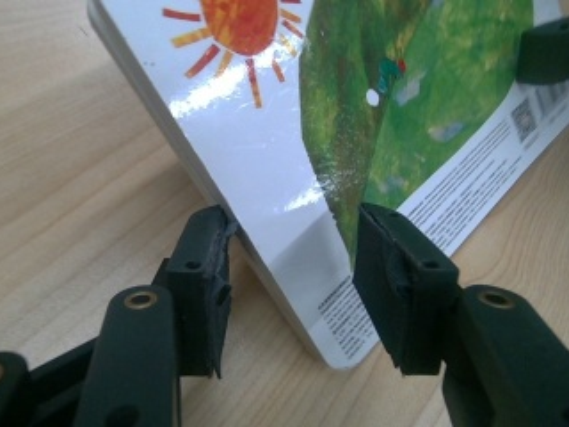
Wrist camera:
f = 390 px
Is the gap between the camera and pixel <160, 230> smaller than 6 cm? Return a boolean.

false

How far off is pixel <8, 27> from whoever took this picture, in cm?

16.5 cm

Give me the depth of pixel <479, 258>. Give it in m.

0.168 m

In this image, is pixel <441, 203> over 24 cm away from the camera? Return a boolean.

false

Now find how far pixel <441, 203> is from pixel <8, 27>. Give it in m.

0.206 m

